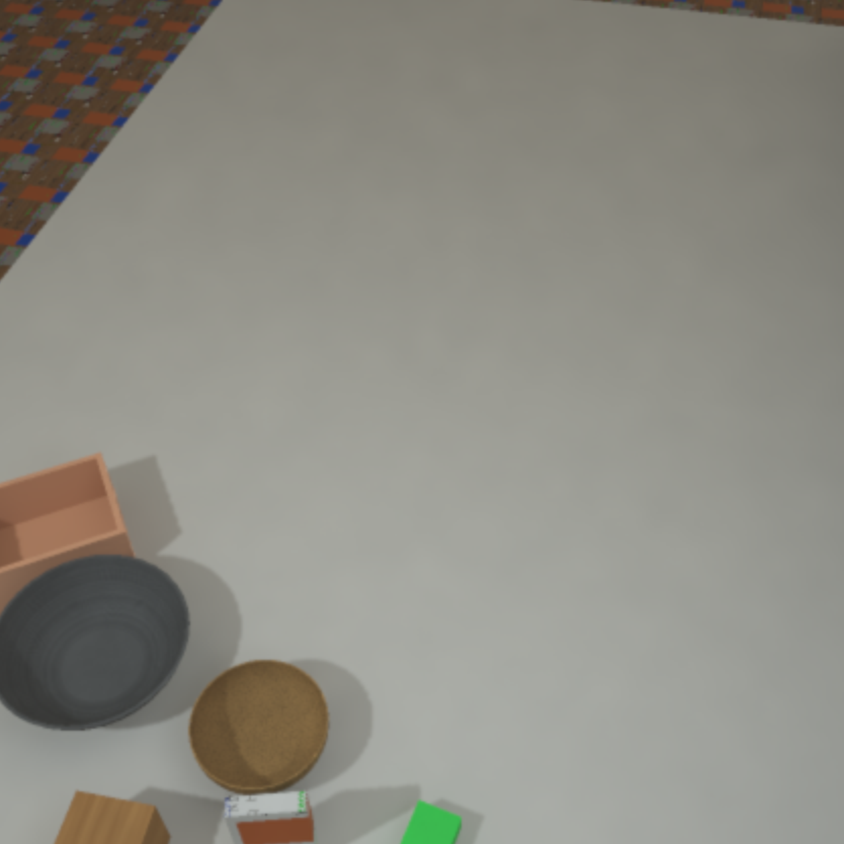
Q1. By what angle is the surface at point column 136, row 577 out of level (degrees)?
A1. Around 61°

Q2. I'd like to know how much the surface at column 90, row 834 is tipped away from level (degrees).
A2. Around 0°

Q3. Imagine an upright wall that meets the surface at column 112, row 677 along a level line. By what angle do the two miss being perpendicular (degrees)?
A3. Around 0°

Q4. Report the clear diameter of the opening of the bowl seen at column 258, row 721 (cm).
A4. Around 10.1cm

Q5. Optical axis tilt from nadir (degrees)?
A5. Around 42°

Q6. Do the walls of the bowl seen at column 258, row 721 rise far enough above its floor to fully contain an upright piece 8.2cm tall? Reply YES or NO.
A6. NO

